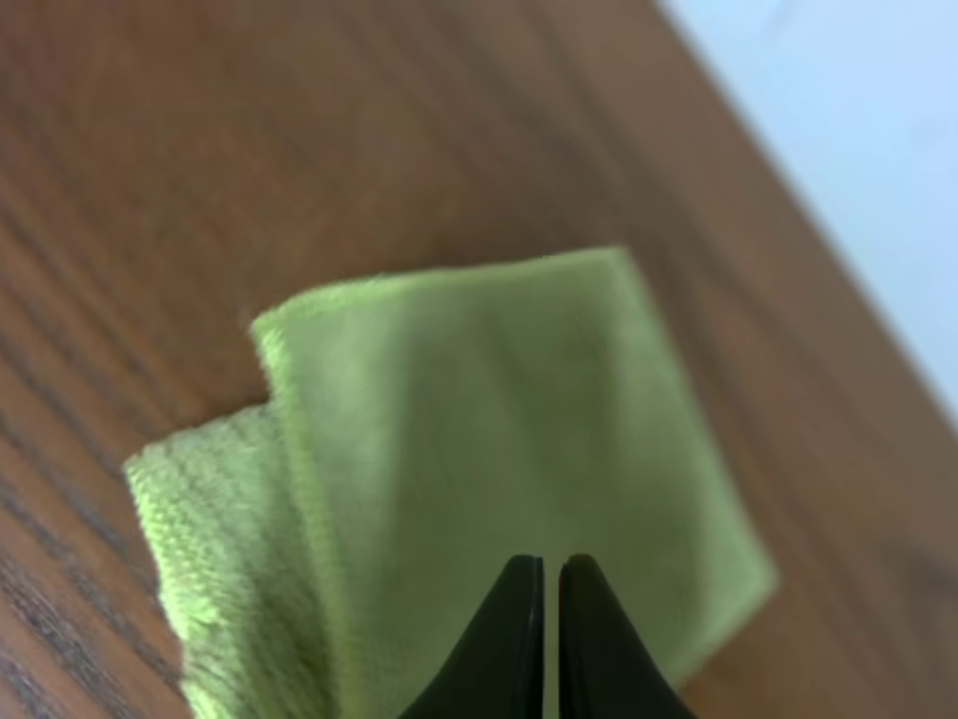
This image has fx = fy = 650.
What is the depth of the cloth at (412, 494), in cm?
20.0
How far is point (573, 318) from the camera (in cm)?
21.5
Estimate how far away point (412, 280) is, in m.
0.186
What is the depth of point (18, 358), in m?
0.143
